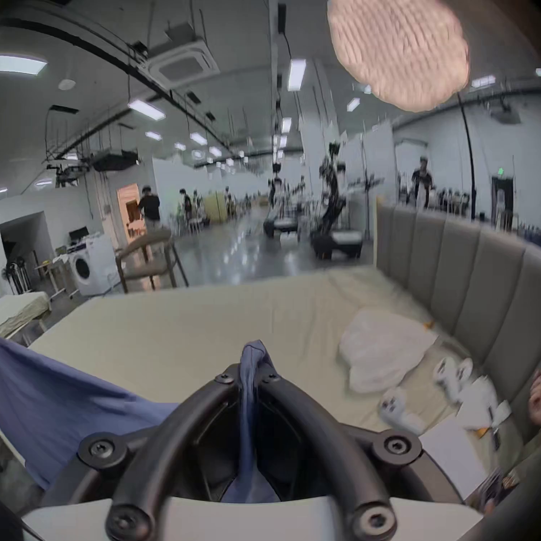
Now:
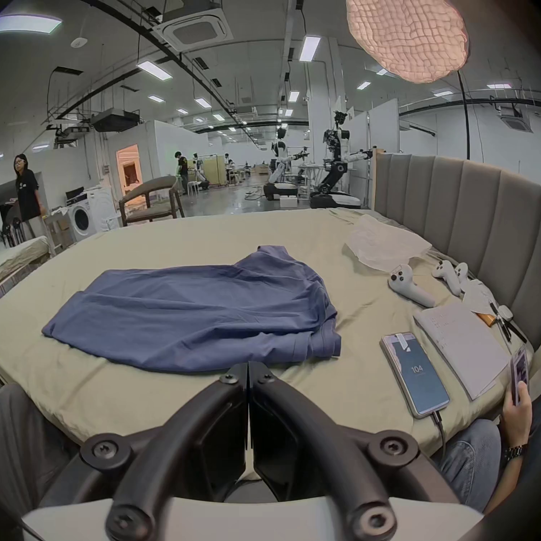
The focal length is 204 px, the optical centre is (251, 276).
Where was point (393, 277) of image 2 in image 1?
[385, 404]
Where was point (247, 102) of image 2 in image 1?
[242, 134]
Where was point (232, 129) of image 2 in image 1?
[229, 162]
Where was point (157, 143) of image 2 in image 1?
[157, 182]
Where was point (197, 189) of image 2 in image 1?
[198, 227]
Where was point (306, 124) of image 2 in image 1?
[301, 151]
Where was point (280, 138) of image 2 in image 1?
[276, 172]
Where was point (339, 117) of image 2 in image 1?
[333, 148]
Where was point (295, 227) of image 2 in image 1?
[290, 311]
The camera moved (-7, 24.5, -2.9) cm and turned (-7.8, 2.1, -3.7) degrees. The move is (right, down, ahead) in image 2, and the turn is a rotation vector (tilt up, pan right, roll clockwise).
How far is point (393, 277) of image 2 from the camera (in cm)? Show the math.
Same point in image 1: (385, 404)
Lens distortion: too large to triangulate
Estimated depth ≈ 40.9 cm
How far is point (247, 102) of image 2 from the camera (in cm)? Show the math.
Same point in image 1: (242, 134)
Lens distortion: too large to triangulate
Estimated depth ≈ 615.9 cm
